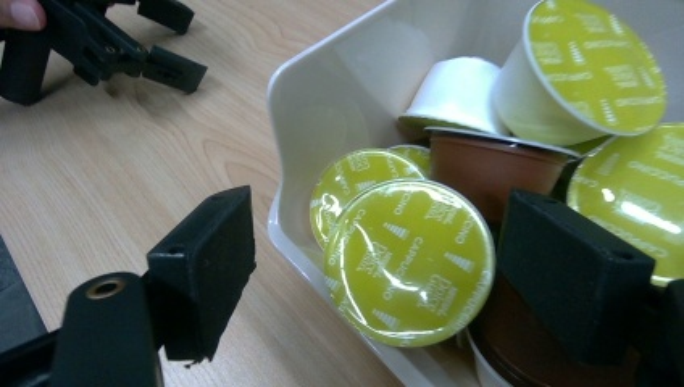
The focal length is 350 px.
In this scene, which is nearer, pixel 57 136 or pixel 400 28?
pixel 400 28

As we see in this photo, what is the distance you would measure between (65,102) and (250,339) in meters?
0.250

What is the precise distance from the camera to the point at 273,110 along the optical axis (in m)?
0.118

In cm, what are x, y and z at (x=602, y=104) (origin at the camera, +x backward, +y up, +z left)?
(-10.7, 2.8, -8.1)

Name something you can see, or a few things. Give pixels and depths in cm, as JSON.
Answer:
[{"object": "foil-lidded capsule", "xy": [407, 263], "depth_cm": 10.8}, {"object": "brown capsule", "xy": [491, 171], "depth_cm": 11.8}]

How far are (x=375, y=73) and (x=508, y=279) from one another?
0.092 metres

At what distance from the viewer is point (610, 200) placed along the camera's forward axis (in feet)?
0.378

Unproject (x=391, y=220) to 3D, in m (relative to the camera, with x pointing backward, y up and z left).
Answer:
(-0.115, -0.009, -0.016)

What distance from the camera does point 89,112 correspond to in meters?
0.268

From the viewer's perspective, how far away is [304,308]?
0.178m

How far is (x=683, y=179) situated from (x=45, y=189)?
12.71 inches

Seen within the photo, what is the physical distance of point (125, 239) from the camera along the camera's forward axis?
0.205 metres

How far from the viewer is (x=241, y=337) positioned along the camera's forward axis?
171mm

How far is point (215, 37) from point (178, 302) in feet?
1.008

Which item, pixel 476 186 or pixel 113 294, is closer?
pixel 113 294

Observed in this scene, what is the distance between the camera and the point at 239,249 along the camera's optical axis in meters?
0.089

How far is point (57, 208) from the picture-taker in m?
0.220

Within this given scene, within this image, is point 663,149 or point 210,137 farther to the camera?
point 210,137
